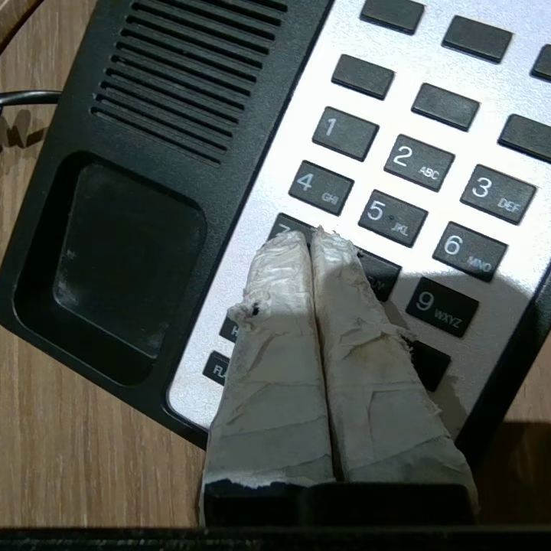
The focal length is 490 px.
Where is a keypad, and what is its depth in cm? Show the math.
Location: (468, 251)
Endpoints: (441, 238), (498, 264)
Apparent span = sqrt((498 - 441)^2 + (264 - 238)^2) = 63 px
Actual span: about 1.5 cm
Depth = focal length * actual span / apparent span = 490 * 1.5 / 63 = 11.7 cm
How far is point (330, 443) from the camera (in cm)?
7.4
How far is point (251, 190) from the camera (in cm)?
13.7
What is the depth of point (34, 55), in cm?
19.6
